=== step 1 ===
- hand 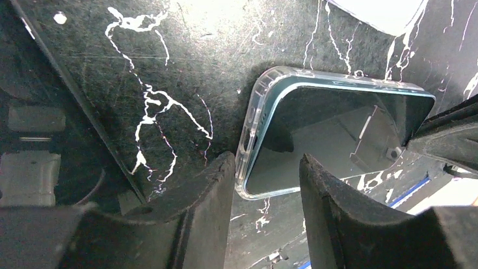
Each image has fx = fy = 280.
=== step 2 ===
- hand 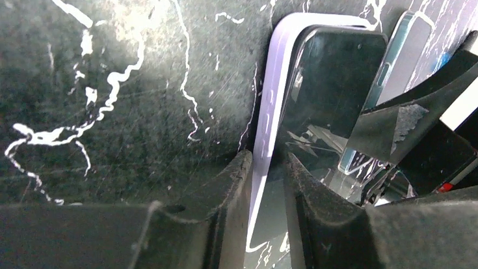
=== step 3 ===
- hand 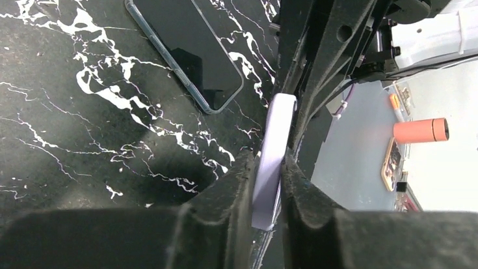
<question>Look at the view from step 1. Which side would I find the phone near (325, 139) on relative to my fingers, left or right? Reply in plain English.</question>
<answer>I'd say right.</answer>
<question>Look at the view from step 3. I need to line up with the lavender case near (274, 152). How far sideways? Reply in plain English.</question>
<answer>Roughly 0.4 cm to the right for the lavender case near (274, 152).</answer>
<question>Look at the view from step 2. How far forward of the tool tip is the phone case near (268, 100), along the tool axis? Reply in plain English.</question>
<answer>I'd say 1.1 cm.</answer>
